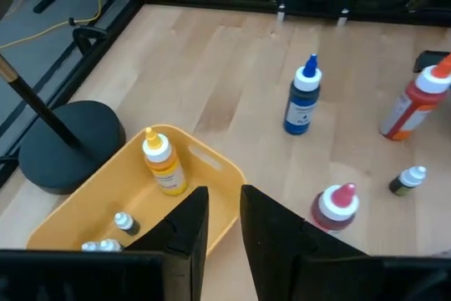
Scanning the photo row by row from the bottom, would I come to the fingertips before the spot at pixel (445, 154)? yes
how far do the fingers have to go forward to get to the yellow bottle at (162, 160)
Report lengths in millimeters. 160 mm
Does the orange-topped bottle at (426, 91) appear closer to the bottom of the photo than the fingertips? no
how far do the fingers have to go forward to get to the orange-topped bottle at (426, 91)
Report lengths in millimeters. 191 mm
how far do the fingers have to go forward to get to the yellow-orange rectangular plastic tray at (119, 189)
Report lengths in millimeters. 189 mm
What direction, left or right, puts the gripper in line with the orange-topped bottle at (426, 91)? right
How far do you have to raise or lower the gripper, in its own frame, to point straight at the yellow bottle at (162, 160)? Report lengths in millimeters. 45 mm down
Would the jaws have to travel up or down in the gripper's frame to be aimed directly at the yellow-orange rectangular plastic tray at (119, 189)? down
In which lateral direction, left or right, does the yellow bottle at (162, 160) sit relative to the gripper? left
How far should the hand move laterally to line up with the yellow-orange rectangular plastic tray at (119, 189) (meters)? 0.098 m left
